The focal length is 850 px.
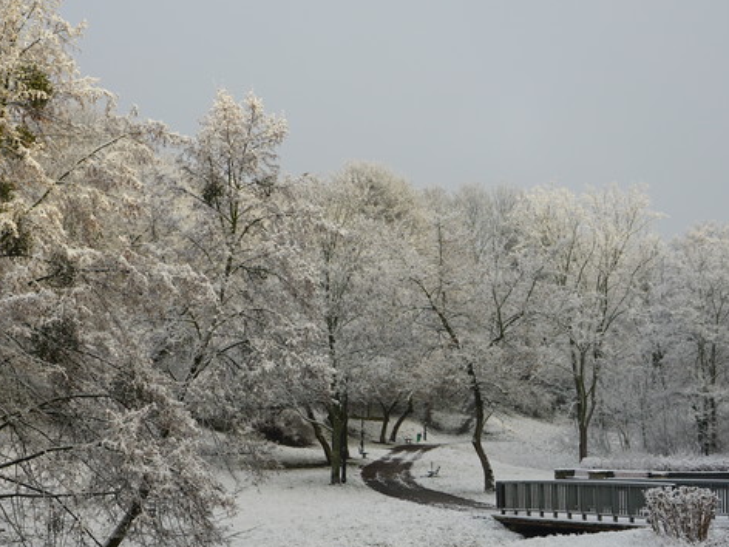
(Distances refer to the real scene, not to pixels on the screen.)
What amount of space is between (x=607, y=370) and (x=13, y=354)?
1412 inches

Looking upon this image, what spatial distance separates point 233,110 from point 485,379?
1781 centimetres

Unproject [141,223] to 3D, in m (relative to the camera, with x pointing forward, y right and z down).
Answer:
(17.95, -4.60, -1.03)

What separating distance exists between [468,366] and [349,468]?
8.17 metres

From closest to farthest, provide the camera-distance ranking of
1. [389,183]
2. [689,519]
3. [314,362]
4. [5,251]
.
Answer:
[5,251]
[689,519]
[314,362]
[389,183]

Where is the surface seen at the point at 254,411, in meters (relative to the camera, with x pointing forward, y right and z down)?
(20.99, -2.70, 3.39)

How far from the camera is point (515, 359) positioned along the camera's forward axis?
115 ft

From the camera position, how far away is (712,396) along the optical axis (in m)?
39.2

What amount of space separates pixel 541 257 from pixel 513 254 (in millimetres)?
1276

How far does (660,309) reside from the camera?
41985 mm

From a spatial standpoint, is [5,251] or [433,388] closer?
[5,251]

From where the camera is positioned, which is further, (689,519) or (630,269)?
(630,269)

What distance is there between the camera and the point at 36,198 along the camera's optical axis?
12816 millimetres

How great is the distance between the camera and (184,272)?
13273mm

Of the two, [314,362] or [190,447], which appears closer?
[190,447]

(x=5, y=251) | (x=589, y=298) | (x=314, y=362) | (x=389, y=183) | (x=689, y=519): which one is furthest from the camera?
(x=389, y=183)

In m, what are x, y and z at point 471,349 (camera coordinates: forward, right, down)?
(32.91, 4.19, 2.98)

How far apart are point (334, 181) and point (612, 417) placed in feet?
75.7

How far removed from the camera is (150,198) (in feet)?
58.1

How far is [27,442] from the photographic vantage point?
12364 mm

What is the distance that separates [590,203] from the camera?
135ft

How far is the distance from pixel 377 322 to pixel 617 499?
1512 cm

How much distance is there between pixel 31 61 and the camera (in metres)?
12.5
